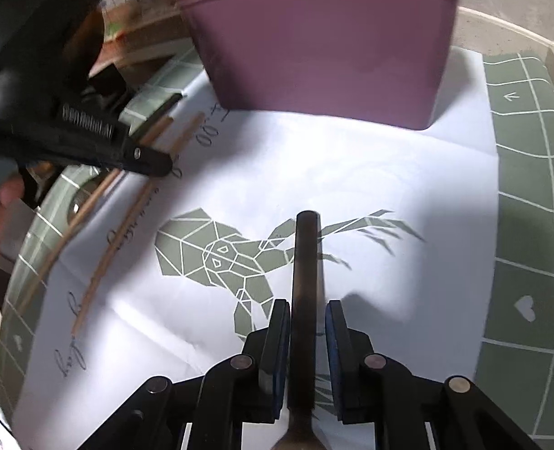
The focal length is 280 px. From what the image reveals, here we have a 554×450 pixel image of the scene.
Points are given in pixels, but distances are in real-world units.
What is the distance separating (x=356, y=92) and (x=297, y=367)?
0.168 m

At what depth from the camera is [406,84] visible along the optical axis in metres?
0.145

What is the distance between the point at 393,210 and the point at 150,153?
0.536 ft

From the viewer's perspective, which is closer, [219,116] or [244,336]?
[244,336]

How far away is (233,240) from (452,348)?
133 mm

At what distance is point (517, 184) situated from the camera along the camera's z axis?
0.435 ft

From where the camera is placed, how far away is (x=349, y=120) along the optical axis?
0.189m

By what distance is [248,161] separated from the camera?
19.2 centimetres

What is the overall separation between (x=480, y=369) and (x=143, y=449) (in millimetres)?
140

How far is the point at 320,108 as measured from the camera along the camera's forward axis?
191 mm

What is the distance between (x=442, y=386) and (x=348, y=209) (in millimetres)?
111

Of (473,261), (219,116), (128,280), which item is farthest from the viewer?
(219,116)

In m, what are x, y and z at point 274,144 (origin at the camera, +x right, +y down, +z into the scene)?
(-0.003, -0.057, 0.194)

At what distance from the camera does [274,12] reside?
13.3 centimetres

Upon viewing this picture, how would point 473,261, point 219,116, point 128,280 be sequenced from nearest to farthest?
1. point 473,261
2. point 128,280
3. point 219,116

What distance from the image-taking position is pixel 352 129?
0.185 m

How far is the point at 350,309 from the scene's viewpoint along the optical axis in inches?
5.04

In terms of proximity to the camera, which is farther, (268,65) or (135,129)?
(135,129)

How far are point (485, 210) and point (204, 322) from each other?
0.573ft

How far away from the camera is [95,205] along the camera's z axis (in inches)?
8.28

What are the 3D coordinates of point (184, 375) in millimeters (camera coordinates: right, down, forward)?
(-51, 77, 126)

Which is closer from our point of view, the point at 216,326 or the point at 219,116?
the point at 216,326

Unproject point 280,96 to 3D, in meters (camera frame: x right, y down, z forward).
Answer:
(0.001, -0.097, 0.195)
